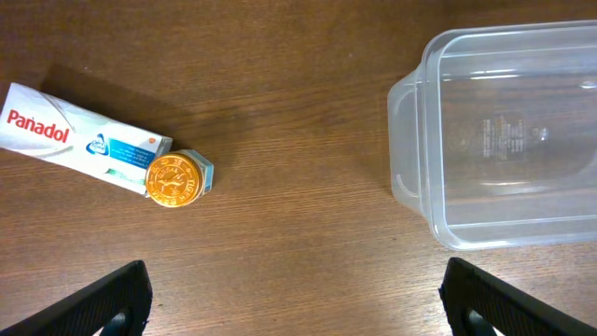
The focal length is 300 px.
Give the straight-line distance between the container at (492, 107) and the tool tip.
27 cm.
